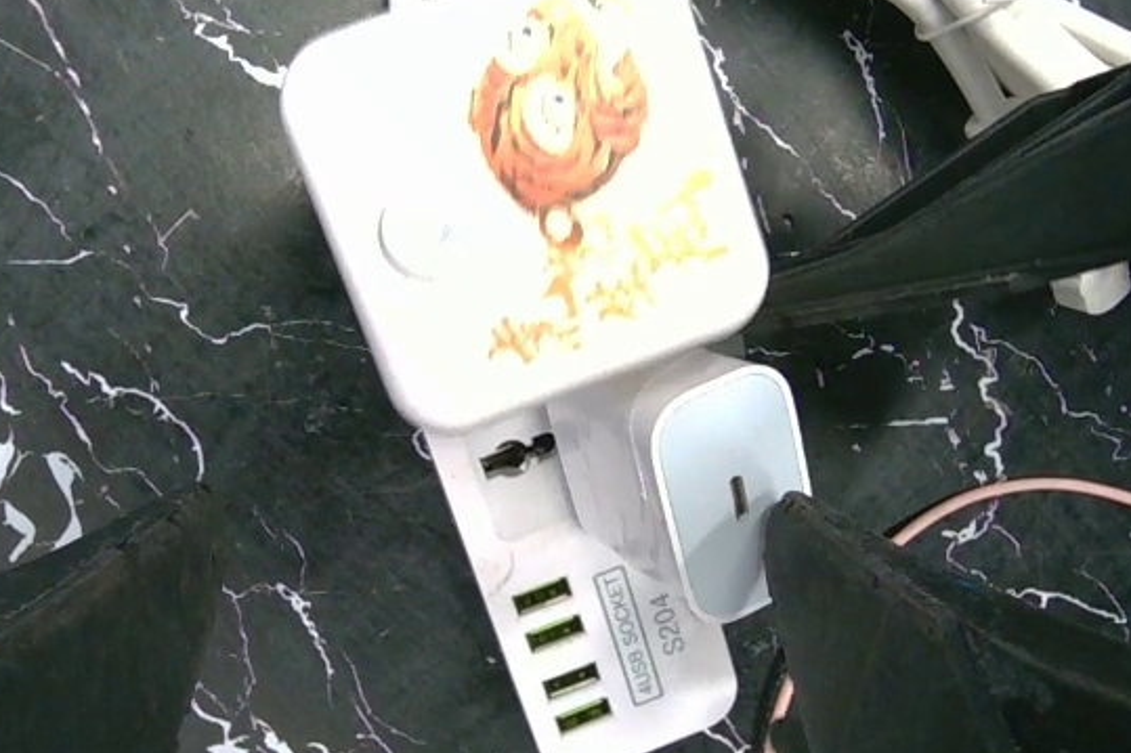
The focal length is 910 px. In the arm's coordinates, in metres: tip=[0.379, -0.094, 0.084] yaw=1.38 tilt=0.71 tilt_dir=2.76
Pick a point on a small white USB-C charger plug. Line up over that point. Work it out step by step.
Small white USB-C charger plug: at (680, 435)
Going straight down, the gripper lands at: (463, 451)
Gap right in the image ≈ 0.028 m
Gap up in the image ≈ 0.015 m
Image right, in the arm's axes = (cos(yaw), sin(yaw)) = (cos(1.38), sin(1.38)) = (0.190, 0.982)
Image up, in the arm's axes = (-sin(yaw), cos(yaw)) = (-0.982, 0.190)
Move = gap right × image right + gap up × image up = 0.028 × (0.190, 0.982) + 0.015 × (-0.982, 0.190) = (-0.009, 0.030) m
New position = tip + move = (0.379, -0.094) + (-0.009, 0.030) = (0.370, -0.064) m
Length of the move = √((-0.009)² + 0.030²) = 0.031 m
Lined up to begin with (within 0.02 m)? 0.031 ≥ 0.02, so no
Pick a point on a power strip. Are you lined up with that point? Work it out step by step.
Power strip: at (617, 663)
Going straight down, the gripper lands at: (463, 451)
Gap right in the image ≈ 0.035 m
Gap up in the image ≈ -0.049 m
Image right, in the arm's axes = (cos(yaw), sin(yaw)) = (cos(1.38), sin(1.38)) = (0.190, 0.982)
Image up, in the arm's axes = (-sin(yaw), cos(yaw)) = (-0.982, 0.190)
Move = gap right × image right + gap up × image up = 0.035 × (0.190, 0.982) + (-0.049) × (-0.982, 0.190) = (0.055, 0.025) m
New position = tip + move = (0.379, -0.094) + (0.055, 0.025) = (0.434, -0.069) m
Length of the move = √(0.055² + 0.025²) = 0.060 m
Lined up (within 0.02 m)? 0.060 ≥ 0.02, so no
